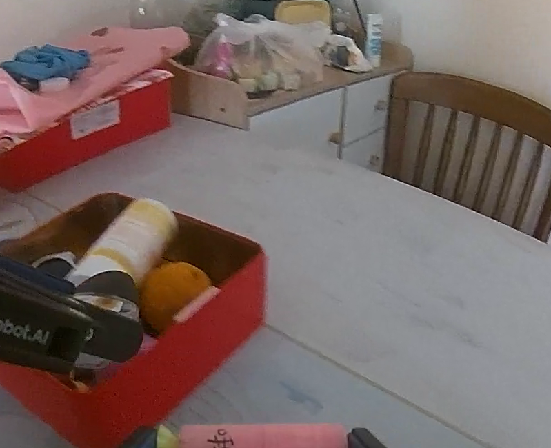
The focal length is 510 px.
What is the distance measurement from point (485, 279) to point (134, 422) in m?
0.340

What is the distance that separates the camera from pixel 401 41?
1184mm

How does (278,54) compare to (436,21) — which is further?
(436,21)

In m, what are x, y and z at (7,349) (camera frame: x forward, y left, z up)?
(0.119, 0.071, -0.031)

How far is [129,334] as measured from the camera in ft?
0.606

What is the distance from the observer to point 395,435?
0.304 m

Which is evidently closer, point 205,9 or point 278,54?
point 278,54

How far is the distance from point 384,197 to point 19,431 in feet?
1.484

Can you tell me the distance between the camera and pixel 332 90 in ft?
3.108

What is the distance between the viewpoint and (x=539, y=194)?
1018 millimetres

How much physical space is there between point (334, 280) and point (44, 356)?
0.338m

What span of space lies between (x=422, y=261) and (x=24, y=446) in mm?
378

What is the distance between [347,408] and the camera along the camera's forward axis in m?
0.324

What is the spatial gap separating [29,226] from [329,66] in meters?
0.724

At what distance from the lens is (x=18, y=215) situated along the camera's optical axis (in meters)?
0.547

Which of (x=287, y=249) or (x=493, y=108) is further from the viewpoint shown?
(x=493, y=108)

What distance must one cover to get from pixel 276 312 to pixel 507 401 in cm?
19.4

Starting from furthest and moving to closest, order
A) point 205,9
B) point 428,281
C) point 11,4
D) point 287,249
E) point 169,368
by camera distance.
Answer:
1. point 205,9
2. point 11,4
3. point 287,249
4. point 428,281
5. point 169,368

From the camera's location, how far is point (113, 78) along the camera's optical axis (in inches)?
23.15

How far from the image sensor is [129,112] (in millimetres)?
705

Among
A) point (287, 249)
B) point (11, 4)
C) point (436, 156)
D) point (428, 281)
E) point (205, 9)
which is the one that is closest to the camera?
point (428, 281)

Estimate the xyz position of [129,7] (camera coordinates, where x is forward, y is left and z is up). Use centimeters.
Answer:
(88.7, 26.7, 42.1)

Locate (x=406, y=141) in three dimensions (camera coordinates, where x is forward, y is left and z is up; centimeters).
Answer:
(119.5, -31.1, 20.3)
